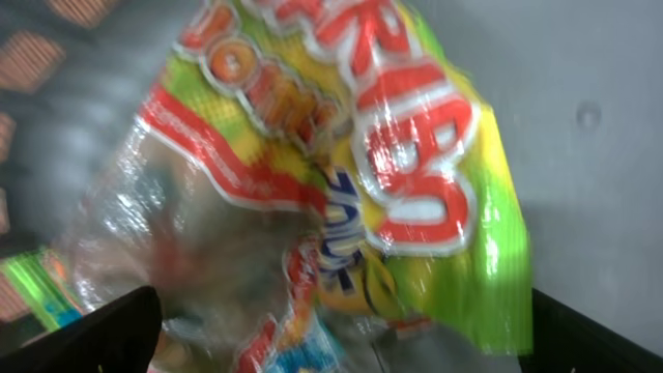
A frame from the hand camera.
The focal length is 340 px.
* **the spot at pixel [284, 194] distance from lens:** 10 cm
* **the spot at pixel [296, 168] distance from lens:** 10 cm
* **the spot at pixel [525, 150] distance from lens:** 10 cm
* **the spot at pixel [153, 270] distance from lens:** 10 cm
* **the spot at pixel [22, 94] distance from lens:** 12 cm
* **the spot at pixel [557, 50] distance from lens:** 10 cm
